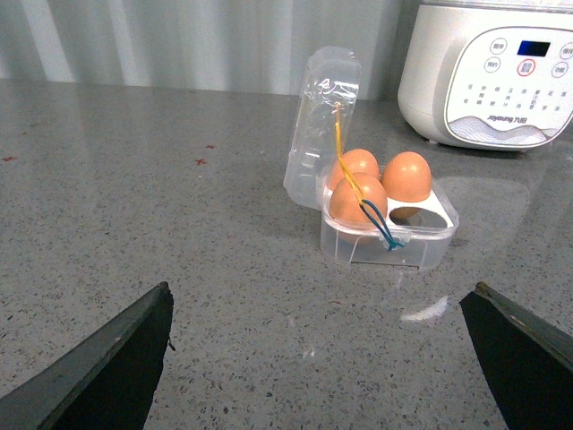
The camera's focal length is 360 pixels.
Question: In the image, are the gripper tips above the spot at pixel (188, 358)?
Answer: Yes

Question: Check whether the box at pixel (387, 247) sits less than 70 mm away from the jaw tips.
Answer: No

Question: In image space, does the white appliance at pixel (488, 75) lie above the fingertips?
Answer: Yes

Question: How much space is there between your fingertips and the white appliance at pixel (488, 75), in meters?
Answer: 0.425 m

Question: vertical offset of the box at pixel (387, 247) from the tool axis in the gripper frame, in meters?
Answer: 0.072 m down

